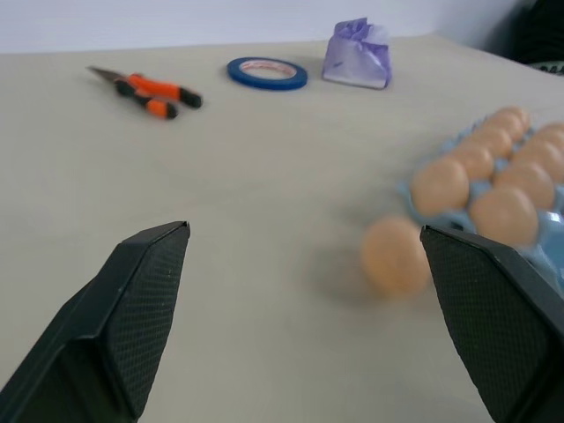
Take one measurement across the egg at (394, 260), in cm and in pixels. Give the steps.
Real size ≈ 4.3 cm
Edge pixels: (383, 218), (403, 295)
Size in the image = √((403 − 383)² + (295 − 218)²) = 80 px
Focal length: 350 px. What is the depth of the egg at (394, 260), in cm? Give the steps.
Depth = focal length × real size / size in the image = 350 × 4.3 / 80 = 18.8 cm
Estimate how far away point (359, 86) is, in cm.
50.3
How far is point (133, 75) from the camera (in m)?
0.38
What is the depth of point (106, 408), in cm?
6.1
